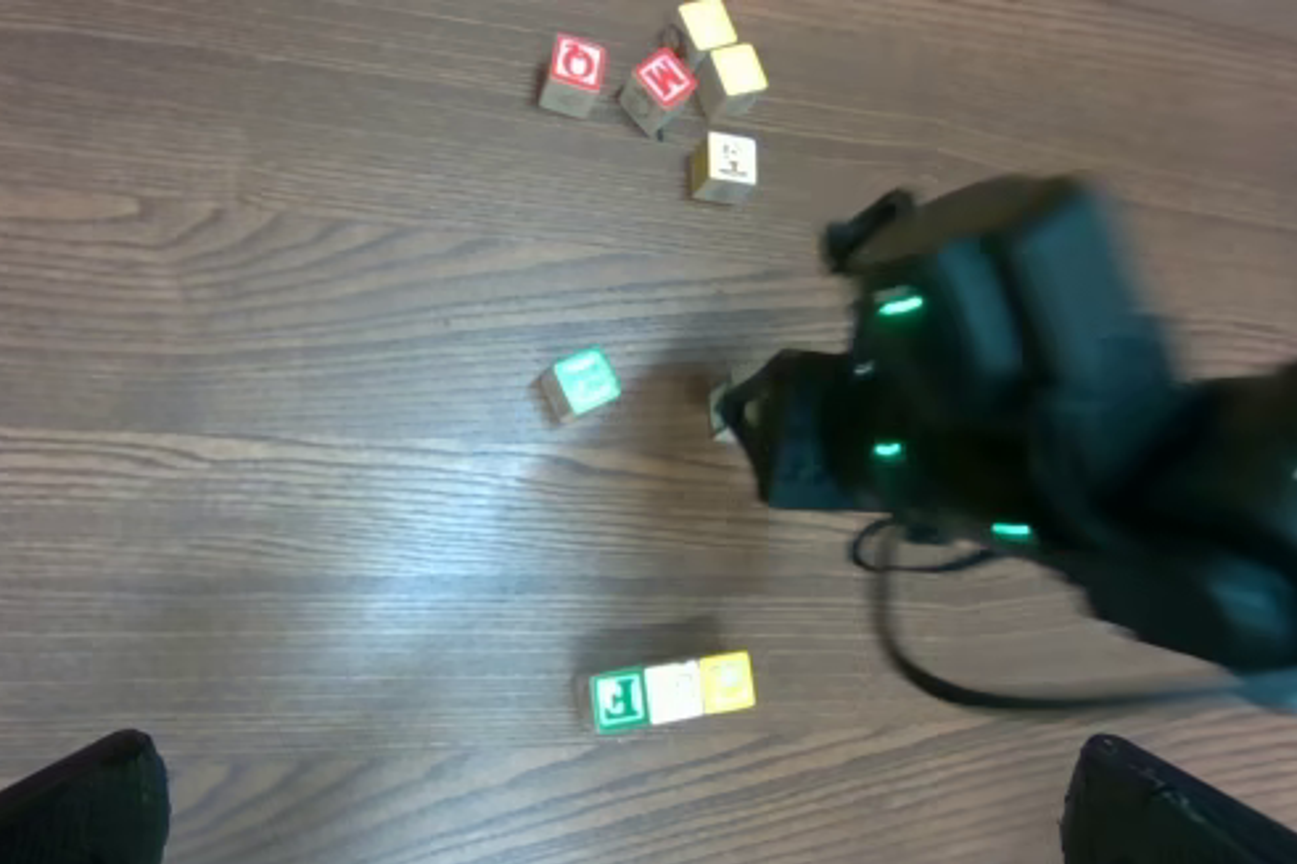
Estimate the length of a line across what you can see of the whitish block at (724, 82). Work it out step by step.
Physical size ≈ 3.9 cm
Edges: (699, 91), (762, 70)
Size in the image = √((762 − 699)² + (91 − 70)²) = 66 px
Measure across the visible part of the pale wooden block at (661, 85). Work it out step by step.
Physical size ≈ 4.0 cm
Edges: (631, 115), (682, 65)
Size in the image = √((682 − 631)² + (115 − 65)²) = 71 px
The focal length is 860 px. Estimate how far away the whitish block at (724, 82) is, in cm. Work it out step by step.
Depth = focal length × physical size ÷ size in the image = 860 × 3.9 ÷ 66 = 50.8 cm
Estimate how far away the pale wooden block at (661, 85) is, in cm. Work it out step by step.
Depth = focal length × physical size ÷ size in the image = 860 × 4.0 ÷ 71 = 48.5 cm
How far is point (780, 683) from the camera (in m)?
0.50
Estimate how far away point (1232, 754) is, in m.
0.59
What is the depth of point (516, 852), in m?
0.45
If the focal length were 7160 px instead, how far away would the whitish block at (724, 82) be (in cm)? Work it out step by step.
Depth = focal length × physical size ÷ size in the image = 7160 × 3.9 ÷ 66 = 423.1 cm
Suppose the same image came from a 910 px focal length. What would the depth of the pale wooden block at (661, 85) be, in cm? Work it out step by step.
Depth = focal length × physical size ÷ size in the image = 910 × 4.0 ÷ 71 = 51.3 cm
